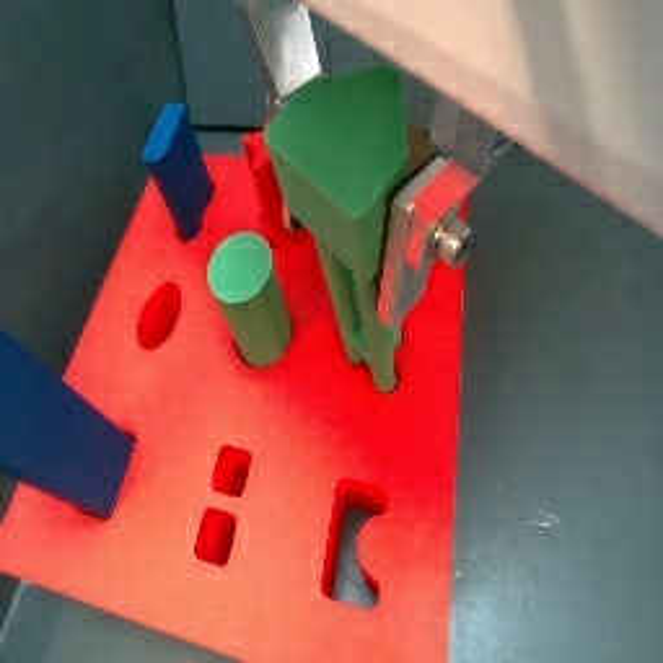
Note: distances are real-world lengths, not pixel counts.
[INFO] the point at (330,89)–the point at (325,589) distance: 16 centimetres
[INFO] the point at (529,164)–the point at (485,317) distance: 12 centimetres
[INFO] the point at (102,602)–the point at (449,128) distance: 21 centimetres
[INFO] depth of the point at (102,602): 19 centimetres
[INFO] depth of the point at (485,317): 28 centimetres
